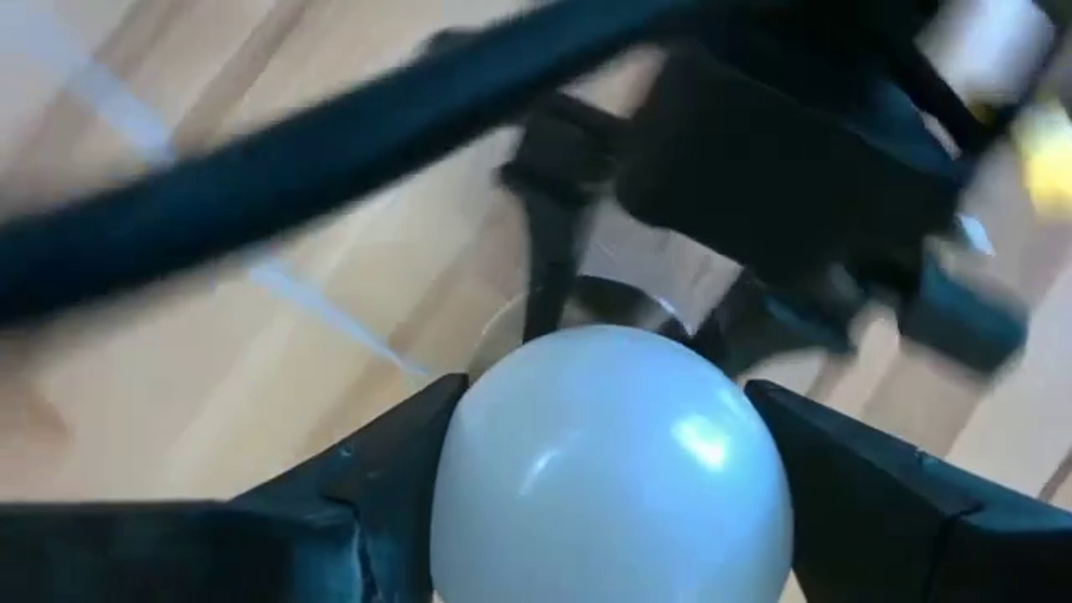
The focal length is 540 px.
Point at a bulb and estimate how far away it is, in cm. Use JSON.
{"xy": [612, 488], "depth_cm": 7.6}
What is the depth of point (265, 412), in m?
0.22
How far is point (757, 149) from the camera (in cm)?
9.4
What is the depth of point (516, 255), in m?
0.23
